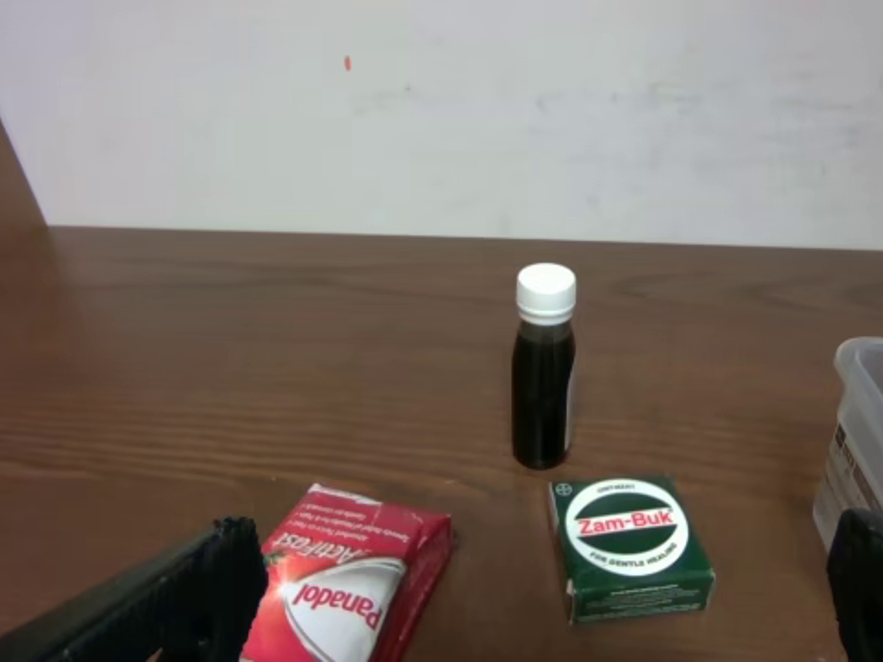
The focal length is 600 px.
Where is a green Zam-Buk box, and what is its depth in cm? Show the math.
Pixel: (630, 541)
Opposite edges: (560, 553), (699, 540)
Size in the image = √((699 - 560)² + (553 - 540)²) = 140 px
Actual size ≈ 6.4 cm
Distance from the camera = focal length · actual size / size in the image = 600 · 6.4 / 140 = 27.4 cm
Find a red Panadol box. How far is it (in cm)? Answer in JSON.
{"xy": [348, 580], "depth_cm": 23.8}
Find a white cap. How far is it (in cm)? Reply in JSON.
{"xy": [547, 293], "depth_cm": 28.7}
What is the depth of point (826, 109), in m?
0.53
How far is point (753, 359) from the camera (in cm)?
44.1
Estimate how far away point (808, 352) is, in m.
0.45
